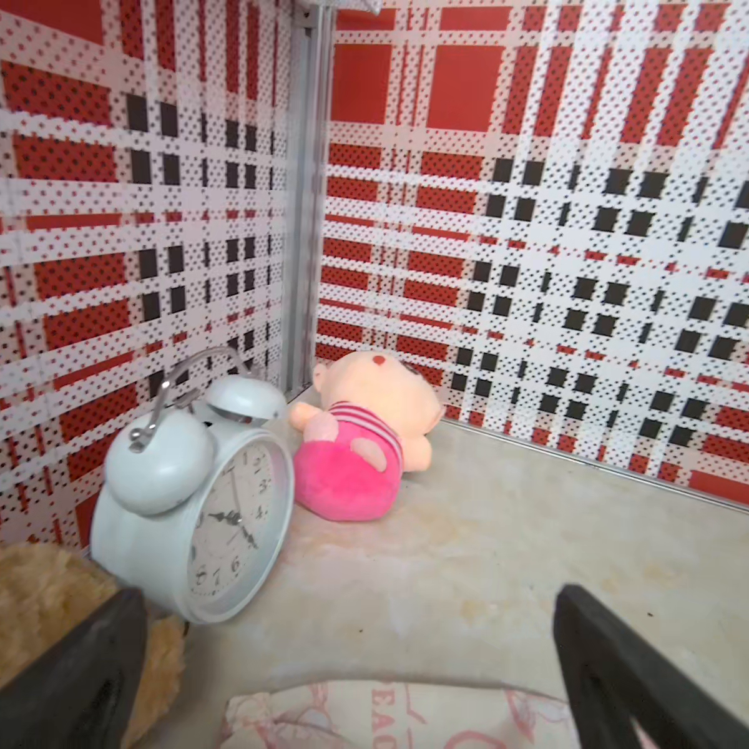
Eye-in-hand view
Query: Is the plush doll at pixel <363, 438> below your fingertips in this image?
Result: No.
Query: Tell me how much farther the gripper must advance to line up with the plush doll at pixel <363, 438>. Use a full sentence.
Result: The remaining forward travel before the fingers are even with the plush doll at pixel <363, 438> is 0.200 m.
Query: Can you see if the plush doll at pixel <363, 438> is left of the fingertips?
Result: No
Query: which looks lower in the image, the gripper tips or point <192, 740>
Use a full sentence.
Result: In the image, point <192, 740> appears lower than the gripper tips.
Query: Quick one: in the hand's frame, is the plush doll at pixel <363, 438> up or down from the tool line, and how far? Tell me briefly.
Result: Move 0.099 m down.
